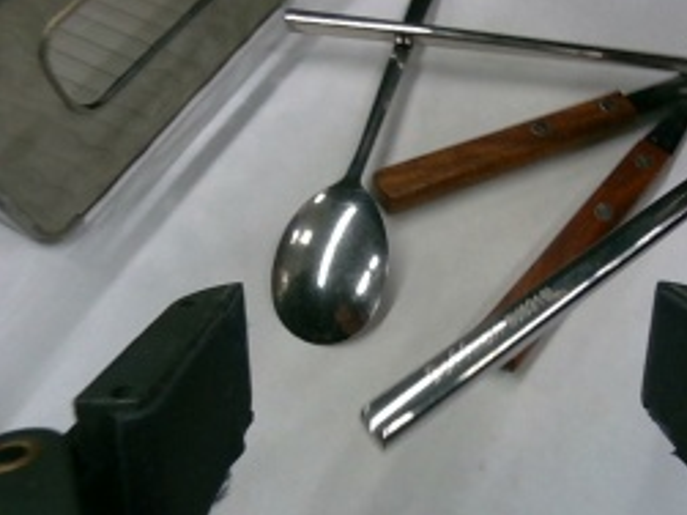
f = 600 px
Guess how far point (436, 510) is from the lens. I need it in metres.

It's roughly 0.156 metres from the lens.

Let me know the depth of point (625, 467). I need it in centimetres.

That's 15.6 centimetres.

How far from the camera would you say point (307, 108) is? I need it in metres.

Around 0.232 metres.

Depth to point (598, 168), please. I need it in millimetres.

Its depth is about 205 millimetres.

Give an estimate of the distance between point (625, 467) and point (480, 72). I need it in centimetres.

Roughly 15.4 centimetres.

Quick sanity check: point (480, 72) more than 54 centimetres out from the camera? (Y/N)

N.

